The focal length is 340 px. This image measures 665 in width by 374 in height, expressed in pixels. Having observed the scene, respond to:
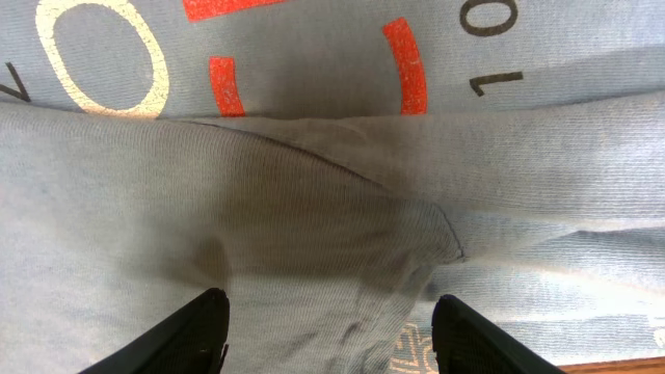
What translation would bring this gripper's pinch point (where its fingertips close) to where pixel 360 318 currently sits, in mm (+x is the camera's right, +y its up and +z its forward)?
(9, -5, 6)

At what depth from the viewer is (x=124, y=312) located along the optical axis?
0.11 m

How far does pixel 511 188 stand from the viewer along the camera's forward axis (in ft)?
0.27

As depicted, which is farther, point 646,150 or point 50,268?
point 50,268

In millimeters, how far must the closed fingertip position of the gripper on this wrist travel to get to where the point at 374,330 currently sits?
18

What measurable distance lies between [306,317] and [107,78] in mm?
90

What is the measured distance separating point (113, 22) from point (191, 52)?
2.2 cm

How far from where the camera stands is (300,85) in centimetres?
9.2

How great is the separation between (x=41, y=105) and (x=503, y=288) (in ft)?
0.48

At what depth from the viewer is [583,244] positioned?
89mm

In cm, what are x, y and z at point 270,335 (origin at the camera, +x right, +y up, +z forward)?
(-2.0, -4.6, 10.6)

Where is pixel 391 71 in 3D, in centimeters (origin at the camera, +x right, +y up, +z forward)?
(1.5, 3.1, 9.0)

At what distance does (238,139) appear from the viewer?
0.288 feet

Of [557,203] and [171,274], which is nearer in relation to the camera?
[557,203]

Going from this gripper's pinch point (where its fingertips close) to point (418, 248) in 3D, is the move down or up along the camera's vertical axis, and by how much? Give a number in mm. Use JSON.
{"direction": "up", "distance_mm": 18}

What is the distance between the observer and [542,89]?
0.291 feet

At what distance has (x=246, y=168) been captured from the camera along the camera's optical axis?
0.09 meters

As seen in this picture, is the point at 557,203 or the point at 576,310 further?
the point at 576,310

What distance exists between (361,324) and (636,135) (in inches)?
3.39

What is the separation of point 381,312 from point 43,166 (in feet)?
0.36

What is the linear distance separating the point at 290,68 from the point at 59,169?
74 mm

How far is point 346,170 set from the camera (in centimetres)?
8.6

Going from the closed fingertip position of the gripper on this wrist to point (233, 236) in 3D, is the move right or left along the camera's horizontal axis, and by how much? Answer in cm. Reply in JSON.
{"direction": "left", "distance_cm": 2.7}

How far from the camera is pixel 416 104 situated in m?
0.09

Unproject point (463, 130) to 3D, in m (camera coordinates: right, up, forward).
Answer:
(0.032, 0.014, 0.083)
